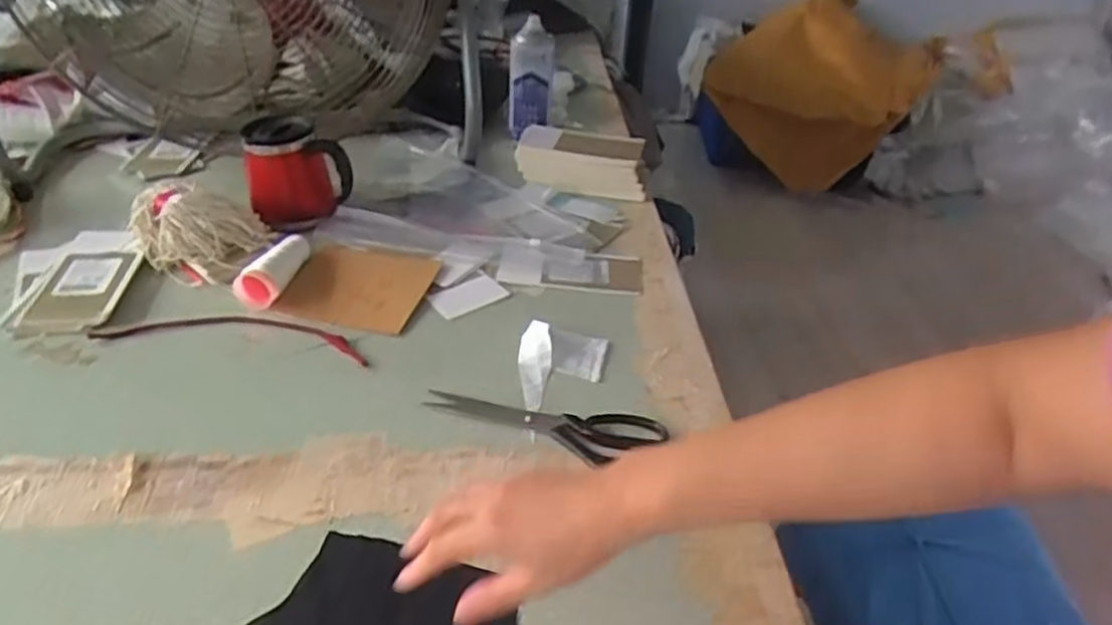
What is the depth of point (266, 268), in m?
0.811
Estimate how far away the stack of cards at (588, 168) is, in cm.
104.4
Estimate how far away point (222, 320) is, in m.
0.758
